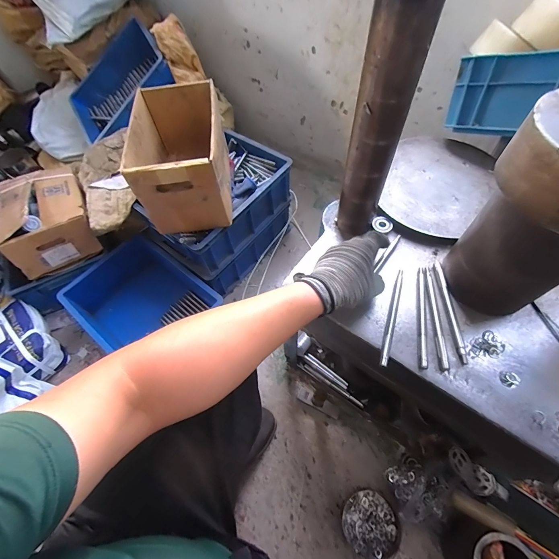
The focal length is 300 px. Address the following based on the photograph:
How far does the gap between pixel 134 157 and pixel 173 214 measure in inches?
5.63

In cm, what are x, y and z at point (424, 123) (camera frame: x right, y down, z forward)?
(44.0, -47.4, 92.1)

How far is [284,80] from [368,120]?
2.913ft

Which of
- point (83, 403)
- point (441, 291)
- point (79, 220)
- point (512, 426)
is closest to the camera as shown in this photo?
point (83, 403)

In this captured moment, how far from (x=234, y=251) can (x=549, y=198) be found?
71.3 cm

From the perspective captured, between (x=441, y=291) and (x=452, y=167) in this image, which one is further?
(x=452, y=167)

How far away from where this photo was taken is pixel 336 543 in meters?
0.671

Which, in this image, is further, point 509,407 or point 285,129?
point 285,129

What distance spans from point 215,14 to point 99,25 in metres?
0.400

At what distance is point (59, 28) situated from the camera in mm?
1005

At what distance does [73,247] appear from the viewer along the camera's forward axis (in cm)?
86.9

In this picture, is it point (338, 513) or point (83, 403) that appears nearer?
point (83, 403)

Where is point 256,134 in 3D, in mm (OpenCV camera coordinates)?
(-102, -639, 1338)

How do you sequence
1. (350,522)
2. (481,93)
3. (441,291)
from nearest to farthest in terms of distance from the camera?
(441,291), (481,93), (350,522)

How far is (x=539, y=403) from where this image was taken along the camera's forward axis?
0.395 meters

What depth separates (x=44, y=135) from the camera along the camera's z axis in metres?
1.182

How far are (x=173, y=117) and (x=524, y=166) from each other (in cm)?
80.9

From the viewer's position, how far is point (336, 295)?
15.37 inches

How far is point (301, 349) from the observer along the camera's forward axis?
0.839 metres

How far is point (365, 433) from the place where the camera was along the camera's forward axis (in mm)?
777

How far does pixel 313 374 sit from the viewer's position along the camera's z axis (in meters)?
0.825

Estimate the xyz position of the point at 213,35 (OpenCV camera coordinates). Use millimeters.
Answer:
(-252, -937, 1160)

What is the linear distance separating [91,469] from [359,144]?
456 millimetres
